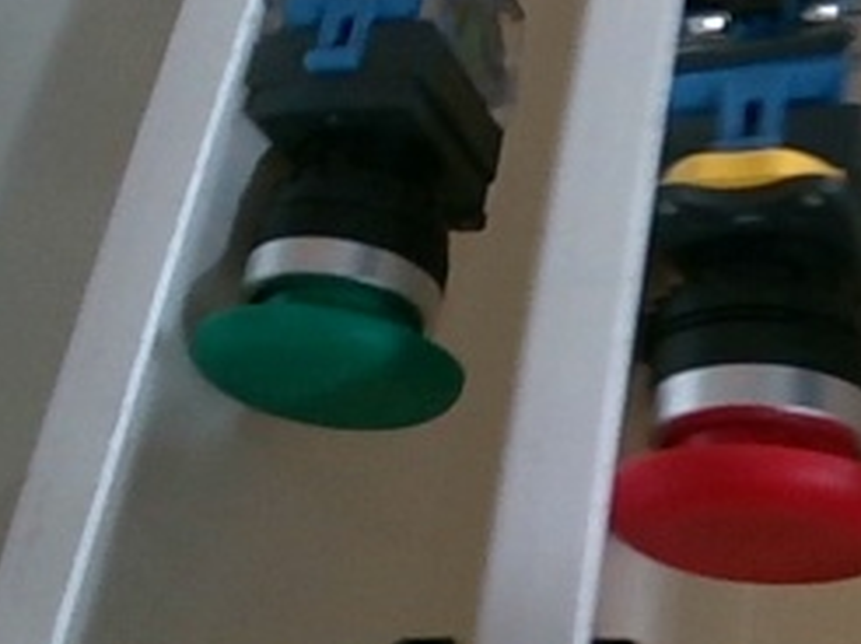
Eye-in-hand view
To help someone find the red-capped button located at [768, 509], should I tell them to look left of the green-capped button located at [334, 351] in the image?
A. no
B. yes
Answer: A
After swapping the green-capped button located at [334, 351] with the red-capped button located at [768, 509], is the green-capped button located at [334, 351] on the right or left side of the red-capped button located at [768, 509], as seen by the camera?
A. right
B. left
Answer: A
